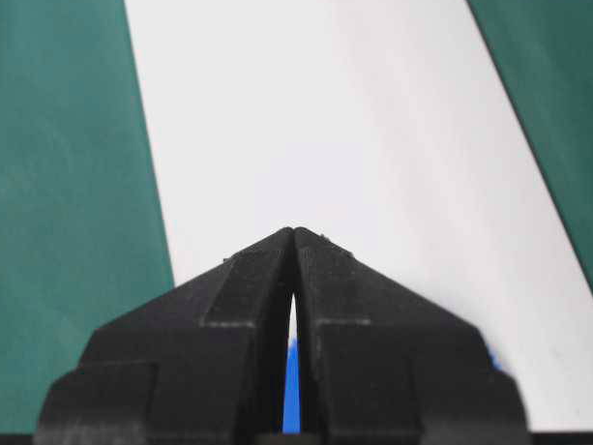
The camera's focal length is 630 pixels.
Kindly provide the distance between pixel column 40, row 120 and pixel column 180, row 149.
a) 0.085 meters
b) 0.051 meters
c) 0.030 meters
Answer: a) 0.085 meters
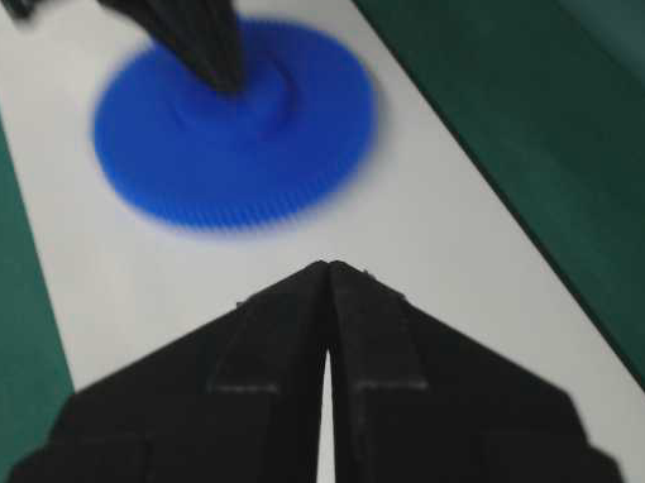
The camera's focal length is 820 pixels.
Kindly provide the distance between pixel column 44, row 396 and pixel column 522, row 405.
a) 0.640 meters
b) 0.300 meters
Answer: b) 0.300 meters
